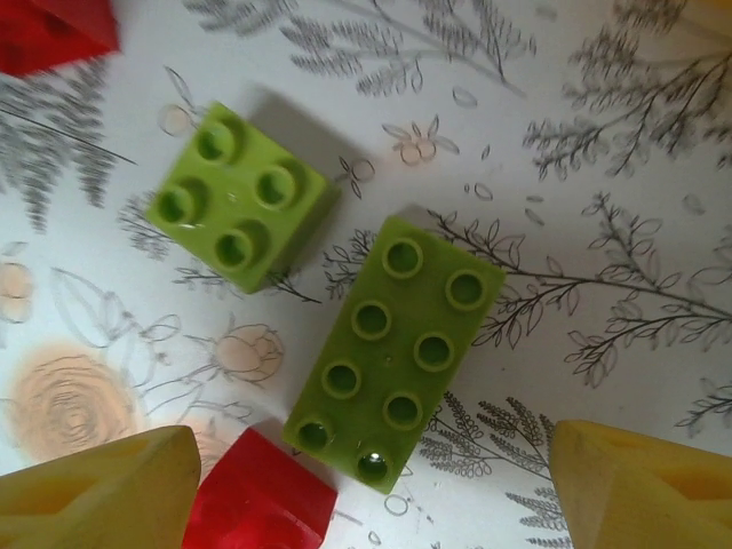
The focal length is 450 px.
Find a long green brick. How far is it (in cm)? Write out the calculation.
Location: (395, 349)
Endpoints: (334, 467), (449, 244)
Size in the image = sqrt((449 - 334)^2 + (467 - 244)^2) = 251 px
Actual size ≈ 6.1 cm
Distance = focal length * actual size / size in the image = 450 * 6.1 / 251 = 10.9 cm
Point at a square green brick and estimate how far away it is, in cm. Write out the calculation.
Location: (235, 195)
Endpoints: (198, 258), (279, 145)
Size in the image = sqrt((279 - 198)^2 + (258 - 145)^2) = 139 px
Actual size ≈ 3.1 cm
Distance = focal length * actual size / size in the image = 450 * 3.1 / 139 = 10.0 cm
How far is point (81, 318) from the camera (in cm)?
12.6
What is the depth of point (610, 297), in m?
0.11
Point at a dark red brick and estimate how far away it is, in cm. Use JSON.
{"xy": [257, 503], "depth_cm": 10.4}
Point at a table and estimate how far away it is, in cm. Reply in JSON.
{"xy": [641, 172], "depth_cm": 10.7}
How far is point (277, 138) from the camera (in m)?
0.12
